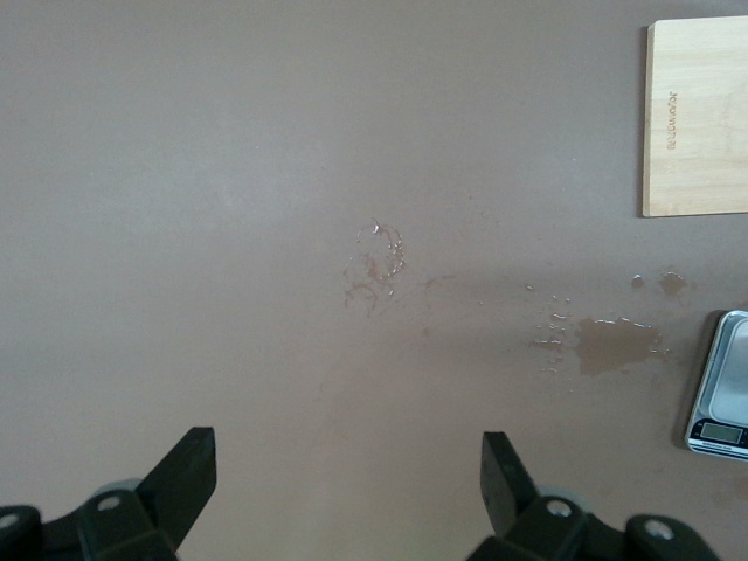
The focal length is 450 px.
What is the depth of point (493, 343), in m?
0.62
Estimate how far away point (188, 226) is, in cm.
60.1
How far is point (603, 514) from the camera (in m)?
0.66
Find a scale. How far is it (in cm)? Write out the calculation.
Location: (718, 427)
Edges: (717, 327), (717, 454)
Apparent size = 454 - 327 = 127 px
True size ≈ 17.6 cm
Depth = focal length * true size / apparent size = 450 * 17.6 / 127 = 62.4 cm
